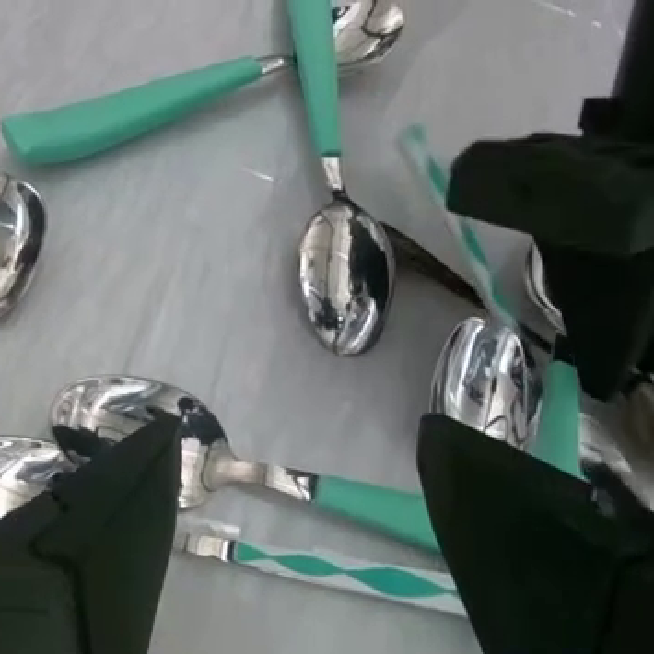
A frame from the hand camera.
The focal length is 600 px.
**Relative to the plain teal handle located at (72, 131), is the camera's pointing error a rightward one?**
yes

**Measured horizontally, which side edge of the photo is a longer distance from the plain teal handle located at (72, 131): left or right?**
right

